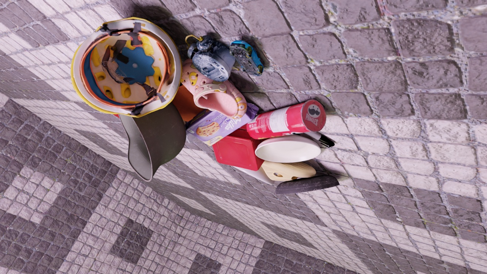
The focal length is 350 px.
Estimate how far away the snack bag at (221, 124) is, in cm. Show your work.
Edges: (189, 141), (250, 102)
Real span parallel to the image plane ≈ 19.7 cm
Span in the image = sqrt((250 - 189)^2 + (141 - 102)^2) = 72 px
Distance from the camera = focal length * real span / span in the image = 350 * 19.7 / 72 = 95.8 cm
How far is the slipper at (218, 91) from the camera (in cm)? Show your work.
Edges: (181, 75), (245, 111)
Real span parallel to the image plane ≈ 17.4 cm
Span in the image = sqrt((245 - 181)^2 + (111 - 75)^2) = 73 px
Distance from the camera = focal length * real span / span in the image = 350 * 17.4 / 73 = 83.4 cm
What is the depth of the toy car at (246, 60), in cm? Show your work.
Edges: (234, 40), (260, 76)
Real span parallel to the image plane ≈ 8.9 cm
Span in the image = sqrt((260 - 234)^2 + (76 - 40)^2) = 44 px
Distance from the camera = focal length * real span / span in the image = 350 * 8.9 / 44 = 70.8 cm
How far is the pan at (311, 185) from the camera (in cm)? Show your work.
Edges: (275, 189), (337, 179)
Real span parallel to the image plane ≈ 21.2 cm
Span in the image = sqrt((337 - 275)^2 + (189 - 179)^2) = 63 px
Distance from the camera = focal length * real span / span in the image = 350 * 21.2 / 63 = 117.8 cm
